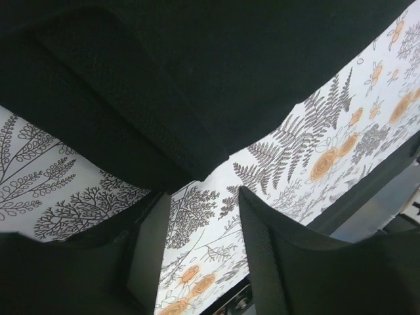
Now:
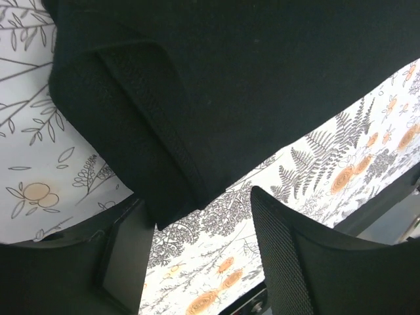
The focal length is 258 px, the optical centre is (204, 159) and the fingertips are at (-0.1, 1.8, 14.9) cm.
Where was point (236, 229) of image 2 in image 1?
[192, 238]
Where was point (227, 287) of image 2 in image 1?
[199, 293]
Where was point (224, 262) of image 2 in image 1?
[186, 272]
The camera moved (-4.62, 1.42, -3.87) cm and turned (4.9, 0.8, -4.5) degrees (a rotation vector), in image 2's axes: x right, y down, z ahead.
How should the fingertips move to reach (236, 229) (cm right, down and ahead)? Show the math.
In image 1: (192, 238)
Lens distortion: small
Without the rotation = (192, 238) rotated by (-4.9, -0.8, 4.5) degrees = (181, 262)
Shift in x = 181 − 236 = -55 px
Pixels from centre = 181 − 204 = -23 px
Depth = (focal length × move right − pixels from centre × move ahead) / shift = (258 × (-4.62) − (-23) × (-3.87)) / (-55) = (-1191.96 − 89.01) / (-55) = -1280.97 / (-55) = 23.3 cm
Right of the camera = (x − centre x) × depth / focal length = (236 − 204) × 23.3 / 258 = 2.9 cm
Down from the camera = (y − centre y) × depth / focal length = (229 − 159) × 23.3 / 258 = 6.3 cm
From the fingertips = (right, down, depth) − fingertips = (2.9, 6.3, 23.3) − (-0.1, 1.8, 14.9) = (3.0, 4.5, 8.4) cm
Between the fingers? no
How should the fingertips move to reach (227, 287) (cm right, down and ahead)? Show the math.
In image 1: (199, 293)
Lens distortion: small
Without the rotation = (199, 293) rotated by (-4.9, -0.8, 4.5) degrees = (183, 321)
Shift in x = 183 − 227 = -44 px
Pixels from centre = 183 − 204 = -21 px
Depth = (focal length × move right − pixels from centre × move ahead) / shift = (258 × (-4.62) − (-21) × (-3.87)) / (-44) = (-1191.96 − 81.27) / (-44) = -1273.23 / (-44) = 28.9 cm
Right of the camera = (x − centre x) × depth / focal length = (227 − 204) × 28.9 / 258 = 2.6 cm
Down from the camera = (y − centre y) × depth / focal length = (287 − 159) × 28.9 / 258 = 14.3 cm
From the fingertips = (right, down, depth) − fingertips = (2.6, 14.3, 28.9) − (-0.1, 1.8, 14.9) = (2.7, 12.5, 14.0) cm
Between the fingers? no
